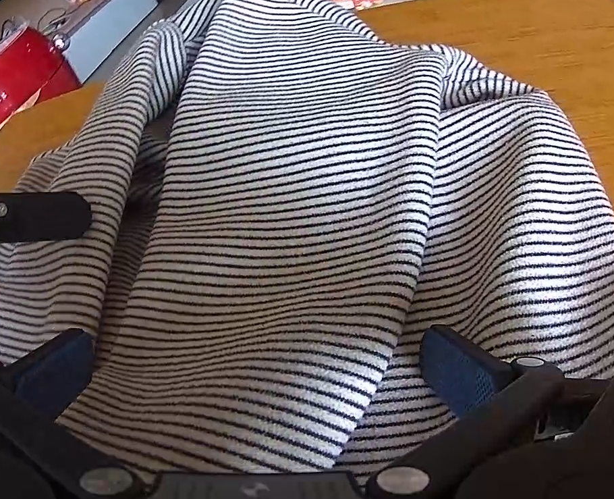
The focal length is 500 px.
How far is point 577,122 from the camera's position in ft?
0.69

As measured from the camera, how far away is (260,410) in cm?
13.2

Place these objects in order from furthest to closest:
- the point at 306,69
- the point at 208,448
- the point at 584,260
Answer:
the point at 306,69, the point at 584,260, the point at 208,448

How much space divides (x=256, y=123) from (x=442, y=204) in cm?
8.9

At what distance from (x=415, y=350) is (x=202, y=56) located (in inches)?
6.96

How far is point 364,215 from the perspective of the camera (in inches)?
6.98

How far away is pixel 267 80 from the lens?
0.752 ft

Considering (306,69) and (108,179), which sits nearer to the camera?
(108,179)

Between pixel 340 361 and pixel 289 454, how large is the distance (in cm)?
3.1

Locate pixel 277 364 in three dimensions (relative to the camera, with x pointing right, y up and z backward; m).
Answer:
(-0.008, -0.033, -0.143)

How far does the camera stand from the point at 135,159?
21.6 cm

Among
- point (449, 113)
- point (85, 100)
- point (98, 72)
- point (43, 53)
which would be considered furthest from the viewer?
point (98, 72)

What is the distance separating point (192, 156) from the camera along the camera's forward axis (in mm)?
214

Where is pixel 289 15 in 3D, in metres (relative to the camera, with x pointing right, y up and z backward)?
(-0.008, 0.124, -0.248)

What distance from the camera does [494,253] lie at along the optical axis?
0.505ft

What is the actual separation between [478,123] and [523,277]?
0.242ft

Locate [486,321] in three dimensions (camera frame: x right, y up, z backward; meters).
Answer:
(0.054, -0.022, -0.143)

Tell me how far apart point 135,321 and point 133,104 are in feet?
0.34

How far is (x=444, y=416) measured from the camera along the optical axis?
0.434 feet

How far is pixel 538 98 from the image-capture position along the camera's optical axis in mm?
192

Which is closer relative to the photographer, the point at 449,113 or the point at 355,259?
the point at 355,259

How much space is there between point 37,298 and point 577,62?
29.9 cm

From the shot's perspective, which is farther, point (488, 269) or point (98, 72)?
point (98, 72)
